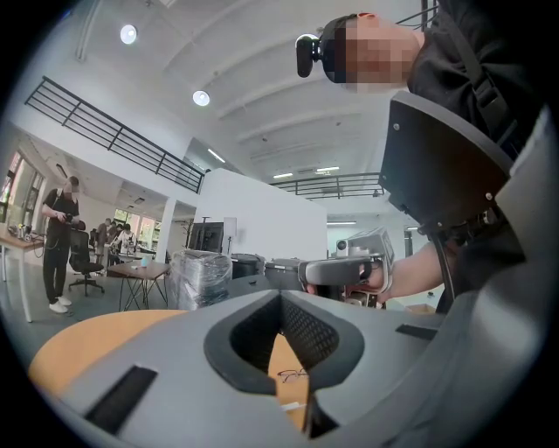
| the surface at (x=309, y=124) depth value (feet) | 18 |
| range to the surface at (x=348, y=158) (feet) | 22 |
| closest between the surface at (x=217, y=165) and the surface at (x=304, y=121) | surface at (x=304, y=121) |
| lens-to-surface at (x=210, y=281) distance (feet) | 5 |
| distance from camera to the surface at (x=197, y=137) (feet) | 16 |
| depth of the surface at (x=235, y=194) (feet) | 14 |
